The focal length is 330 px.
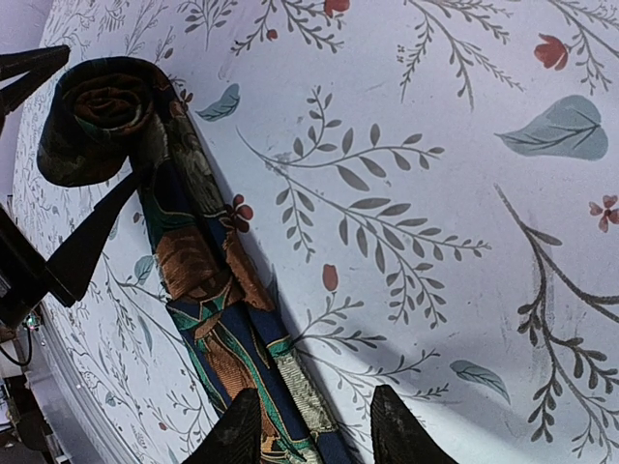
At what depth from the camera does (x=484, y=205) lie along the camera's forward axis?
0.087 metres

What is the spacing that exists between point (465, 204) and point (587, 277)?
0.044 meters

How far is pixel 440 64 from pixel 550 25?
0.040 metres

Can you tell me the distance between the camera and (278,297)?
0.127 metres

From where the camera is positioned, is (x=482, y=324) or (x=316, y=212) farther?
(x=316, y=212)

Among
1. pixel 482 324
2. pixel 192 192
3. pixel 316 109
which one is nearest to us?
pixel 482 324

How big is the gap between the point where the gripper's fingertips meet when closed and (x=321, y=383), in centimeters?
2.8

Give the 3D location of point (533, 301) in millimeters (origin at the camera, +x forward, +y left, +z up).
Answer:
(80, -65, -21)

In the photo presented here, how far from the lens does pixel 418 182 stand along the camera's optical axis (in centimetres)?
9.7

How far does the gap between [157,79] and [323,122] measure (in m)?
0.102

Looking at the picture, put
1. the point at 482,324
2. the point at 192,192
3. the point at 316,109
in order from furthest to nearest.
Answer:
the point at 192,192
the point at 316,109
the point at 482,324

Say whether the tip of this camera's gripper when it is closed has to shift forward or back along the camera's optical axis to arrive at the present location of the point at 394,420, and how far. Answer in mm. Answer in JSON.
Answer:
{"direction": "back", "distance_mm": 23}

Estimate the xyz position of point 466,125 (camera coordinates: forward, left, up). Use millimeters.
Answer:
(87, -46, 31)

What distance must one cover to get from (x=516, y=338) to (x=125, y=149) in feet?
0.605

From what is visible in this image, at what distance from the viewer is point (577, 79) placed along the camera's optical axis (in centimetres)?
6.8

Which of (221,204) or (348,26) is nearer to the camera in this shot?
(348,26)

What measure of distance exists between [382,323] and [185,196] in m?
0.096

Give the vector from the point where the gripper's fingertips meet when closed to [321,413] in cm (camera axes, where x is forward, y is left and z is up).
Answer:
(2.3, -0.3, -2.0)

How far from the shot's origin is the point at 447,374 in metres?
0.095

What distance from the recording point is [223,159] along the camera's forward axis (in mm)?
137

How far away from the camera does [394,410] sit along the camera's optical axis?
7.4 cm

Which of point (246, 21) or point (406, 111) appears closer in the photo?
point (406, 111)

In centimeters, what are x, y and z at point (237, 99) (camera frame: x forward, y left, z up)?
(13.1, 3.1, 5.6)

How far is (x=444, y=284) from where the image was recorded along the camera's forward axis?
94 millimetres

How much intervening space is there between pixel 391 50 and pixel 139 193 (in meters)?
0.136

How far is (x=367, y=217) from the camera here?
0.347 feet

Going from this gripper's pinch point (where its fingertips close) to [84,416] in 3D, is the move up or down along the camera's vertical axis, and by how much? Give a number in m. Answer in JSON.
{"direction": "down", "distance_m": 0.185}
